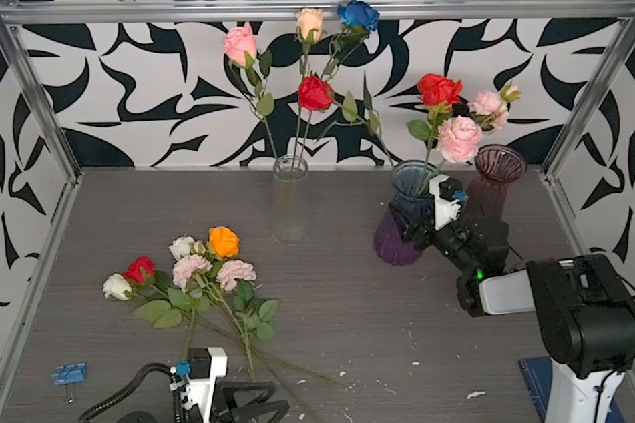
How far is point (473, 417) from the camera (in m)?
0.87
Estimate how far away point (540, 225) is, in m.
1.15
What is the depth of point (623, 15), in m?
0.97
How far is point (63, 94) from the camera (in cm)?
113.1
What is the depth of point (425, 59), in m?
1.07
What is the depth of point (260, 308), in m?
0.96
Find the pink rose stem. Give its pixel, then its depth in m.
(239, 45), 0.794 m
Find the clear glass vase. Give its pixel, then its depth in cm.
(290, 199), 103.9 cm
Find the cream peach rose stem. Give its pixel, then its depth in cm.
(309, 21), 87.2 cm
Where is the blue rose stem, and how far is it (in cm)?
(356, 17), 86.6 cm
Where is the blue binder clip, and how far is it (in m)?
(66, 375), 0.875 m
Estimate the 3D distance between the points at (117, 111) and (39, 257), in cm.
37.5
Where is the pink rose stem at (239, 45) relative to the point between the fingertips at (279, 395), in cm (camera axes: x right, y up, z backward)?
-6.5, 51.7, -9.5
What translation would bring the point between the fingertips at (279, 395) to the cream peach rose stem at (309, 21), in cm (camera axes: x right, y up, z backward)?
4.8, 58.6, -17.3
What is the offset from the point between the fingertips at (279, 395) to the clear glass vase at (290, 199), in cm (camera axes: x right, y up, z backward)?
1.4, 28.7, -34.0
